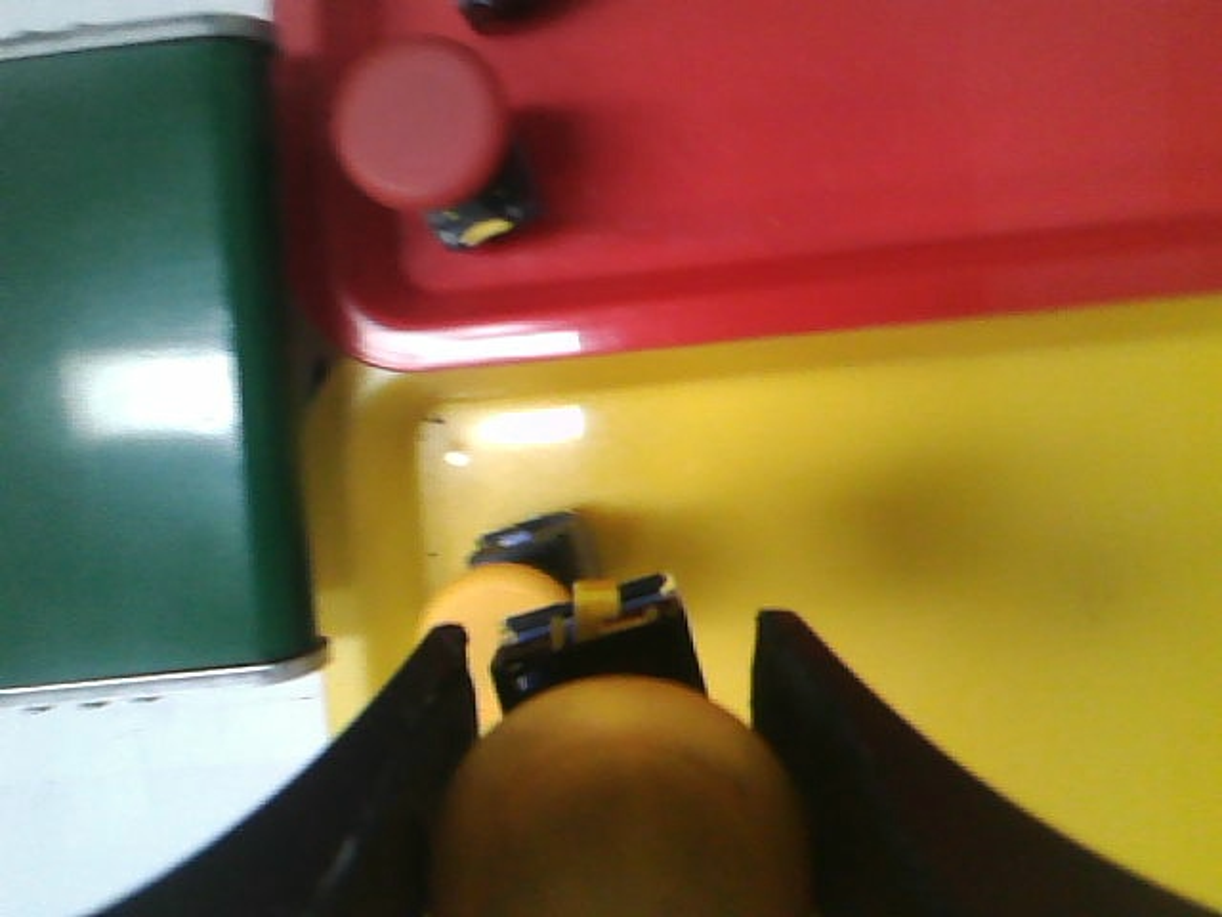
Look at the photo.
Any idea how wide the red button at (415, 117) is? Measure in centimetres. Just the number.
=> 4.0
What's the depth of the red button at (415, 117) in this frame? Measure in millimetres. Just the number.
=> 210
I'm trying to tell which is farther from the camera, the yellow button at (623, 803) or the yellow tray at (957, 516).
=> yellow tray
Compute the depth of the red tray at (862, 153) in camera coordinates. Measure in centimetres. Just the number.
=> 27.0
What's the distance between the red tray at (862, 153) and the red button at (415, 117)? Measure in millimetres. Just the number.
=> 130
